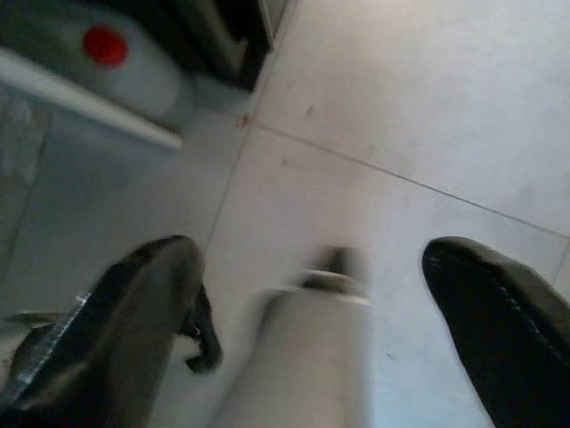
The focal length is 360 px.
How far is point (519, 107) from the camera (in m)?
0.610
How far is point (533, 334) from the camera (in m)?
0.063
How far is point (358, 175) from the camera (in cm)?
60.2
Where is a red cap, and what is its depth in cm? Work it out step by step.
Position in the image: (105, 45)
Opposite edges: (96, 60), (116, 31)
Size in pixels = sqrt((116 - 96)**2 + (60 - 31)**2) = 35 px
Real size ~ 4.4 cm
Distance = focal length * real size / size in pixels = 360 * 4.4 / 35 = 45.3 cm
